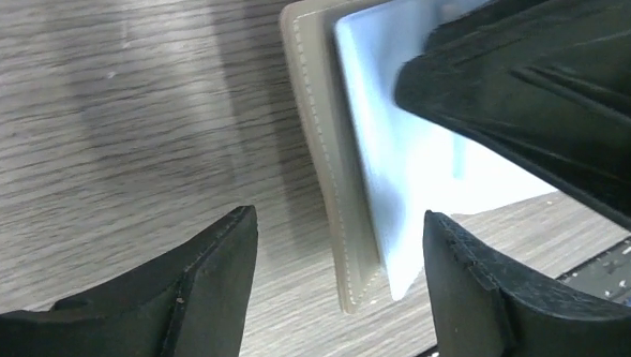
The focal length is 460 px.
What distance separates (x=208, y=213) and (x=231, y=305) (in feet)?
0.152

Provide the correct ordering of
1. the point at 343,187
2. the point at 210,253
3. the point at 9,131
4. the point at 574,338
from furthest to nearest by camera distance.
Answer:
the point at 343,187
the point at 9,131
the point at 210,253
the point at 574,338

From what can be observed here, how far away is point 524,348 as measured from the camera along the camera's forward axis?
0.211 feet

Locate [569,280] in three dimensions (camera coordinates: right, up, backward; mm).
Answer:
(162, -65, -286)

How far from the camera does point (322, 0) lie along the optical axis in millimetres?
144

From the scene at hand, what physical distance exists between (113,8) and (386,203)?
106mm

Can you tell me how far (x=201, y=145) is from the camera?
0.149m

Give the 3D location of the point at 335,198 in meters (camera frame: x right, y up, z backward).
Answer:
(0.007, -0.007, -0.163)

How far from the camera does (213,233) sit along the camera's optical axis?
0.395 ft

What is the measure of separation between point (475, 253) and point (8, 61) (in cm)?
12.3

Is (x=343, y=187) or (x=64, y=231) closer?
(x=64, y=231)

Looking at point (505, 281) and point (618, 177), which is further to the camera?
point (618, 177)

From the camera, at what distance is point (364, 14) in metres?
0.144

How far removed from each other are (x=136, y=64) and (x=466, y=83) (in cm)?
9.2

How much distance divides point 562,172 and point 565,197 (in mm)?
154

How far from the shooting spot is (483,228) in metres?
0.229

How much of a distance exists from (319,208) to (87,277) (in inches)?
3.17

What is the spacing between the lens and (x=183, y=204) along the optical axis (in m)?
0.154

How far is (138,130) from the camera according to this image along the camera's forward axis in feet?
0.457

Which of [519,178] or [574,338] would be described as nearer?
[574,338]

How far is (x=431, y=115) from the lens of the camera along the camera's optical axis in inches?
5.20

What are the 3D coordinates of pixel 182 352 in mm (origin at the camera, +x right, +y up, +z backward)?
(-23, -31, -85)

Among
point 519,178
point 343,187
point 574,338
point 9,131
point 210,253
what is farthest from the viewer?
point 519,178
